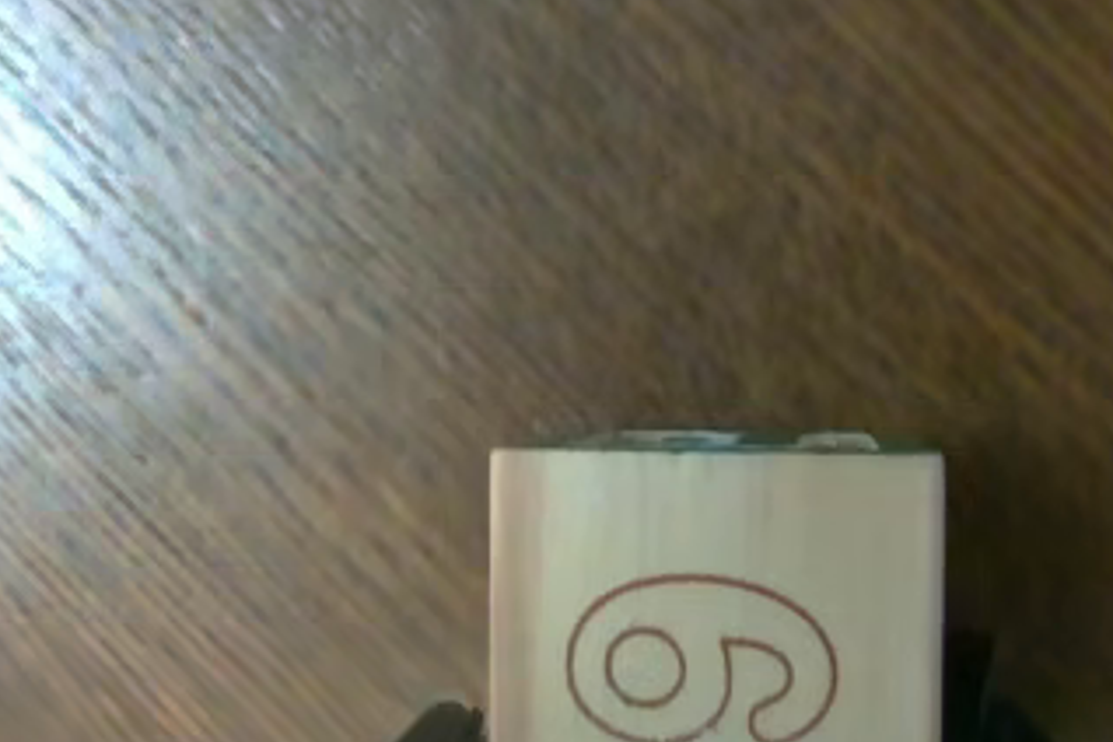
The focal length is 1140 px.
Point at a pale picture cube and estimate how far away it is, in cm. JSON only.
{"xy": [712, 561], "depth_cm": 7.6}
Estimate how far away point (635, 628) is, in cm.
7.6
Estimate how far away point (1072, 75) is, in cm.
10.0
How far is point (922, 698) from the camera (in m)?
0.074
